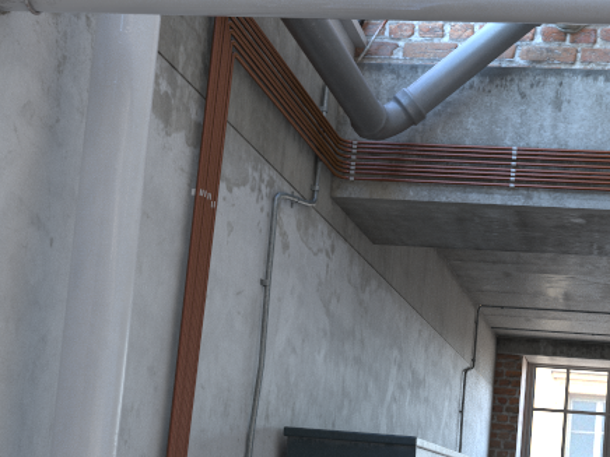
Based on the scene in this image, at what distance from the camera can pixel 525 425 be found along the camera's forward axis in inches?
562

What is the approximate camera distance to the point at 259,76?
4663 millimetres

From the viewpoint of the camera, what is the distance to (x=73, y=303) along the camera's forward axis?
290cm

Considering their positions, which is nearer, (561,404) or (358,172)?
(358,172)

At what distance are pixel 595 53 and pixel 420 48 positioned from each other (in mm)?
846

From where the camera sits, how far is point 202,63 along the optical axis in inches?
165

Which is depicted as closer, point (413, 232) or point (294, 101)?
point (294, 101)

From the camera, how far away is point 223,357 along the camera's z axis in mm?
4498

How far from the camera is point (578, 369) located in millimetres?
14361

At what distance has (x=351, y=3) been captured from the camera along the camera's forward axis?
2.65m

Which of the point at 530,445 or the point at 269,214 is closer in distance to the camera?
the point at 269,214

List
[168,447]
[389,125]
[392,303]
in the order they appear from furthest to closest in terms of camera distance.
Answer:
[392,303], [389,125], [168,447]

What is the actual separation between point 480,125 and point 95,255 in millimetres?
3248

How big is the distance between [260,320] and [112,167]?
2.06 meters

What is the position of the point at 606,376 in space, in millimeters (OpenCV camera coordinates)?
(3544, 1736, 14285)

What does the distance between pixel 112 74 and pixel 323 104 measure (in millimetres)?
2748

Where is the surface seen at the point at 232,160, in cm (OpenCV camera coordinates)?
(-25, -24, 452)

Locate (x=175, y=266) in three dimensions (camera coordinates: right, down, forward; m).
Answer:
(-0.41, 0.12, 4.01)

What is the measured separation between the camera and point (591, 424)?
14205mm

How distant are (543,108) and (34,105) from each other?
324 cm

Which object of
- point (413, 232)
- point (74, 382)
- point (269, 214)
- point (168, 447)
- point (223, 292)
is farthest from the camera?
point (413, 232)

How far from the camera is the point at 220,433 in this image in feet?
14.8

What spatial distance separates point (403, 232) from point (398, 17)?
3.97m
